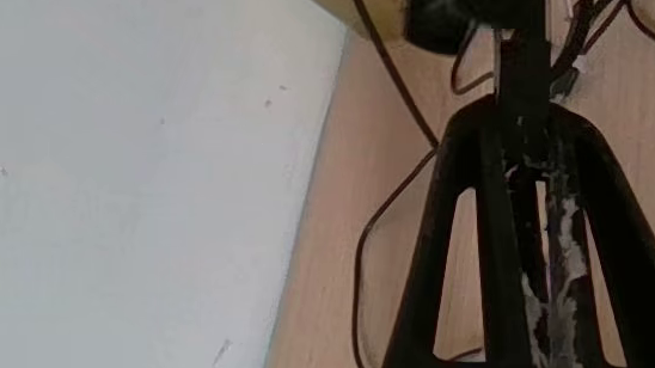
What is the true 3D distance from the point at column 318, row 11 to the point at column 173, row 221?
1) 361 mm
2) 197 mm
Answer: 2
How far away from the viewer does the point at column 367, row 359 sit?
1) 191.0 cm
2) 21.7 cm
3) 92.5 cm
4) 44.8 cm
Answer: 4
